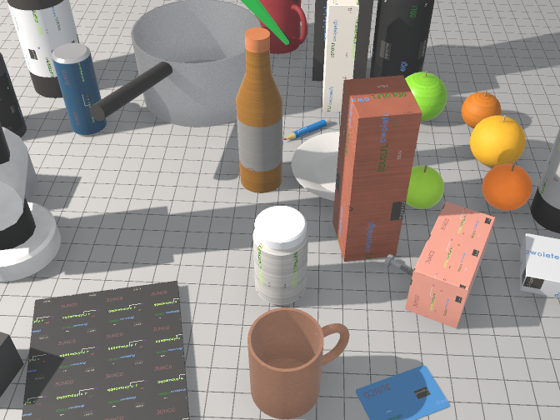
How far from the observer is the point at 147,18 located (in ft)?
3.469

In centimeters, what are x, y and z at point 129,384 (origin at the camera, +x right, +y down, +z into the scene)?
(-15.8, 18.4, 69.4)

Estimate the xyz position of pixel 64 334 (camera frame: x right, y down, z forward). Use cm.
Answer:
(-24.1, 13.9, 73.9)

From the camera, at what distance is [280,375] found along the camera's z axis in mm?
617

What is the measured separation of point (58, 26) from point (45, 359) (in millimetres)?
536

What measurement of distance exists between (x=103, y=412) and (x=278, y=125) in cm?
40.6

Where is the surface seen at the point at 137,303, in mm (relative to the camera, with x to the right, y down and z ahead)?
(-166, 109, 769)

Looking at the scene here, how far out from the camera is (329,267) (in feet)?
2.699

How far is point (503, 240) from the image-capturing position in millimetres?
854

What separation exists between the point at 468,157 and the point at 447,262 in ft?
0.969

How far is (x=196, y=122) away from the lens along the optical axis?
1021 mm

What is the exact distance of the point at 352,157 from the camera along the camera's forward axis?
2.361 feet

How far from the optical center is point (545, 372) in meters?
0.713

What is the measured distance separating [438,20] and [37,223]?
33.52 inches

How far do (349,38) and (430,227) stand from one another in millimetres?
307

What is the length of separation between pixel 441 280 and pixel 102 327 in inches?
15.04

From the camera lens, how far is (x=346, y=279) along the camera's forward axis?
80.8 cm

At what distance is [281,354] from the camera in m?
0.719
